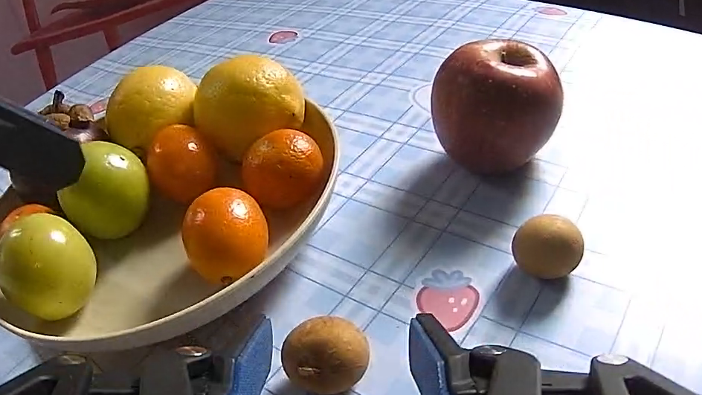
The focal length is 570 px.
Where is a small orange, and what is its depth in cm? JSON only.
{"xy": [285, 163], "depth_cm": 24.2}
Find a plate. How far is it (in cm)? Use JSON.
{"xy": [148, 297], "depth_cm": 23.0}
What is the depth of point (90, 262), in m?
0.22
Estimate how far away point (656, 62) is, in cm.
33.0
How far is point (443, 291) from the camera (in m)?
0.21
